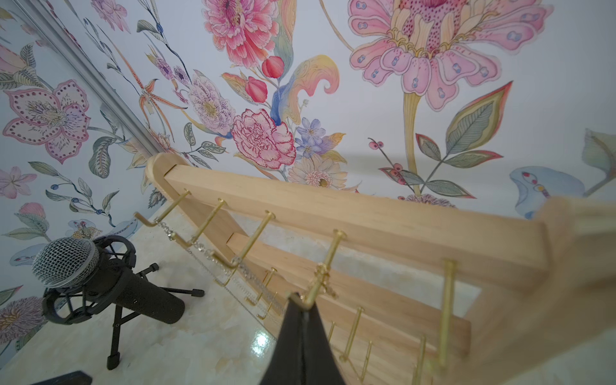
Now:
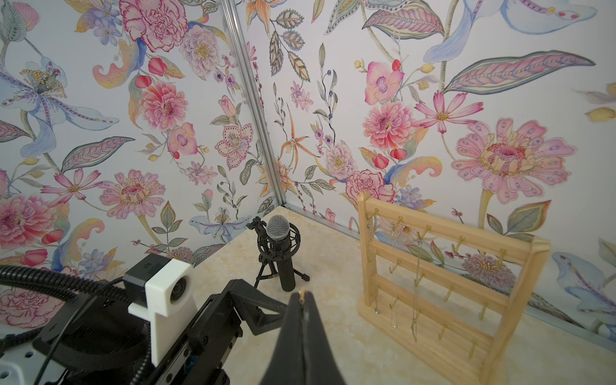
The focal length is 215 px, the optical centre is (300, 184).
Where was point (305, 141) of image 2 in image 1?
[157, 87]
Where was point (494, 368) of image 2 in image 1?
out of view
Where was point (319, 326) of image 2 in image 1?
on the gripper
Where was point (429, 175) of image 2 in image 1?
[325, 92]
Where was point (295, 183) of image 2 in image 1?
[185, 154]
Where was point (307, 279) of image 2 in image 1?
[201, 294]
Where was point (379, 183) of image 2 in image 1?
[269, 127]
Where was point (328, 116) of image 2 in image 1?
[158, 31]
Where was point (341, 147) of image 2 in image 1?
[200, 82]
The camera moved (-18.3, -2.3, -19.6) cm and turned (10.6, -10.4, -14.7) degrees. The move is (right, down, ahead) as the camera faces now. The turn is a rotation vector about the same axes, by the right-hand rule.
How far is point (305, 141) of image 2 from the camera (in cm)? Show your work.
In image 1: (157, 87)
Lens distortion: small, but non-square pixels can throw off triangulation
Depth ≈ 73.1 cm
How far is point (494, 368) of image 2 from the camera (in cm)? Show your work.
In image 1: out of view, so can't triangulate
Depth ≈ 31.8 cm
